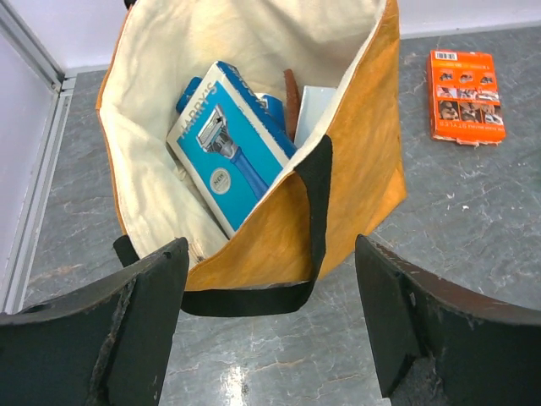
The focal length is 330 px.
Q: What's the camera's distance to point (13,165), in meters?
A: Around 0.505 m.
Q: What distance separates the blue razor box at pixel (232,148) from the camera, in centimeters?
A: Depth: 34.2 cm.
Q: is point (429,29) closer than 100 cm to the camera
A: yep
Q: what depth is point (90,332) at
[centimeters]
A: Approximately 7.2 cm.
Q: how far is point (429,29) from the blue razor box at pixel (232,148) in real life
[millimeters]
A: roughly 514 mm
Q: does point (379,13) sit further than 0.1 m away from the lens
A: yep
